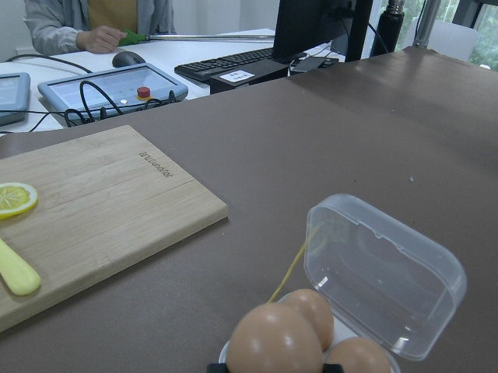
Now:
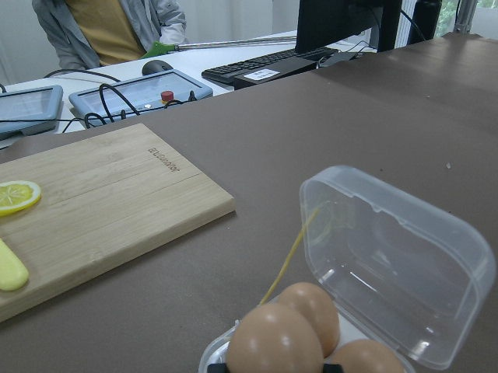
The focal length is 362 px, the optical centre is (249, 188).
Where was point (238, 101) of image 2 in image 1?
[219, 105]
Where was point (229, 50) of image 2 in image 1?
[200, 44]
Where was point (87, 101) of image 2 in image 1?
[58, 92]
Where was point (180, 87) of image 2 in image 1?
[156, 83]
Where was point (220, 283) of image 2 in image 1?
[220, 286]
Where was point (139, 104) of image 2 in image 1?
[114, 99]
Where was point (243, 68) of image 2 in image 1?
[217, 67]
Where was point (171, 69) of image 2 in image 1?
[144, 62]
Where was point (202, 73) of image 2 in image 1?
[175, 68]
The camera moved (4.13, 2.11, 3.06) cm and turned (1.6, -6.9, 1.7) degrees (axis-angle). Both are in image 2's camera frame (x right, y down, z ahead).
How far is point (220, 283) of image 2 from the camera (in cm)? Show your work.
Match in image 1: (220, 286)
Lens distortion: small
Without the rotation = (220, 286) rotated by (-1.6, 6.9, -1.7) degrees = (267, 297)
Shift in x = 267 − 220 = 47 px
Pixels from centre = 267 − 249 = 18 px
Depth = (focal length × move right − pixels from centre × move ahead) ÷ shift = (362 × 4.13 − 18 × 3.06) ÷ 47 = (1495.06 − 55.08) ÷ 47 = 1439.98 ÷ 47 = 30.6 cm
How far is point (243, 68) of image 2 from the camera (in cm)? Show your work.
Match in image 1: (217, 67)
Lens distortion: small
Without the rotation = (217, 67) rotated by (-1.6, 6.9, -1.7) degrees = (257, 79)
Shift in x = 257 − 243 = 14 px
Pixels from centre = 257 − 249 = 8 px
Depth = (focal length × move right − pixels from centre × move ahead) ÷ shift = (362 × 4.13 − 8 × 3.06) ÷ 14 = (1495.06 − 24.48) ÷ 14 = 1470.58 ÷ 14 = 105.0 cm
